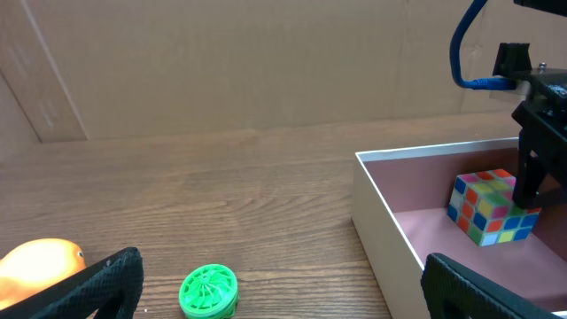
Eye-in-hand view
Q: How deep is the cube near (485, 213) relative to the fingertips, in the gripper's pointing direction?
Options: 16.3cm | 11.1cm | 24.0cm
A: 16.3cm
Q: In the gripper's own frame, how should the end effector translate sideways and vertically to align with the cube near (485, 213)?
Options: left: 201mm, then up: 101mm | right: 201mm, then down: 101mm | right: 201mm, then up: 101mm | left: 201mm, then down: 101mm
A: right: 201mm, then down: 101mm
